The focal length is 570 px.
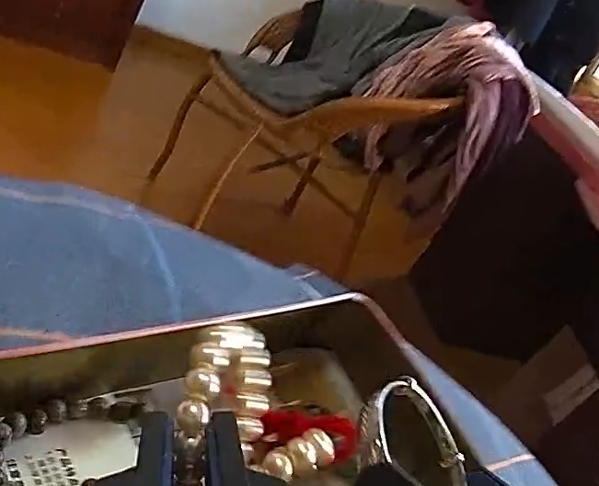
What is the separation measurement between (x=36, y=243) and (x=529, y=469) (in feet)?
0.969

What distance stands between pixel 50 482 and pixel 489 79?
1.018 meters

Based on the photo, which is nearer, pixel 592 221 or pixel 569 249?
pixel 592 221

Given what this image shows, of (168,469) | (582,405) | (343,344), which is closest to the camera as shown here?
(168,469)

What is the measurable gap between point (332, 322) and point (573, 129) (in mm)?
1242

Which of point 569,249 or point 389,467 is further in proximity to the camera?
point 569,249

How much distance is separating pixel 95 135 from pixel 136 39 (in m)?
0.854

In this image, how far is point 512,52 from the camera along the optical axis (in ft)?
3.545

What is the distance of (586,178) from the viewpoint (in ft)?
4.017

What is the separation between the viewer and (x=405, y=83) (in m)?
1.039

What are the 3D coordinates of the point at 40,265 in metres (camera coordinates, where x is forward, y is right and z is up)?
(0.223, -0.110, -0.009)

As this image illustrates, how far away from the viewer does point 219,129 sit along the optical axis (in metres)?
1.847

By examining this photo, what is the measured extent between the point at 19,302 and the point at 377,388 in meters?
0.158

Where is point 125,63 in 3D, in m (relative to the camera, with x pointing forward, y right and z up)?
(1.948, -0.616, 0.672)

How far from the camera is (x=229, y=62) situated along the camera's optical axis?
1.168 metres

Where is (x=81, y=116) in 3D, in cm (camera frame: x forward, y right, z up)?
(153.5, -62.0, 38.0)

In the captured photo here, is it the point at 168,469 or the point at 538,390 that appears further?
the point at 538,390

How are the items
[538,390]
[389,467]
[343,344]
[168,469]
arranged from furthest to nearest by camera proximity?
[538,390], [343,344], [389,467], [168,469]

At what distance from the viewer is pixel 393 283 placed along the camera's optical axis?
5.574 feet

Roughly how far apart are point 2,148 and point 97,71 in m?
0.669

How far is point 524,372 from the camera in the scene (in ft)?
5.641

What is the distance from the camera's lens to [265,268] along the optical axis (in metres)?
0.316

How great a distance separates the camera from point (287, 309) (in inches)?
8.69
